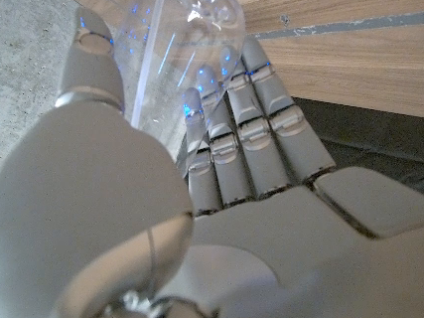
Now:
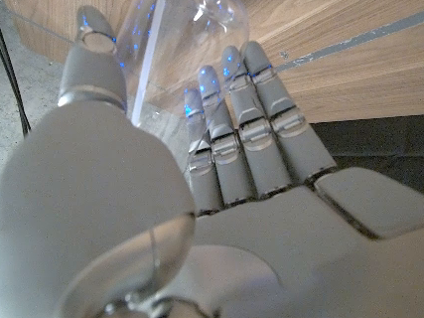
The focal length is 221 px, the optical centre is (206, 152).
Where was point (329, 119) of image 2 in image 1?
[316, 98]
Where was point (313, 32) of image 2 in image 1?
[323, 1]
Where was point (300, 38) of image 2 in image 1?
[307, 4]
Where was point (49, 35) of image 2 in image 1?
out of view
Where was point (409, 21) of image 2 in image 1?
out of view
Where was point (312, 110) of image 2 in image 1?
[302, 86]
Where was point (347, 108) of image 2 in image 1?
[337, 92]
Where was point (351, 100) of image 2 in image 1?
[343, 85]
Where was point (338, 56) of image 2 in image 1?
[343, 36]
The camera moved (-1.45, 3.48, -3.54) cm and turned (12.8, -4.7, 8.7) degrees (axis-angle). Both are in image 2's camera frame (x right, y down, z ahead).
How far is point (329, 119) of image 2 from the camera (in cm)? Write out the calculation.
In image 1: (316, 98)
Lens distortion: small, but non-square pixels can throw off triangulation
Estimated depth ~ 58.1 cm
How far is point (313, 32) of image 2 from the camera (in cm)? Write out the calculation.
In image 1: (323, 1)
Lens distortion: small, but non-square pixels can throw off triangulation
Estimated depth ~ 32.0 cm
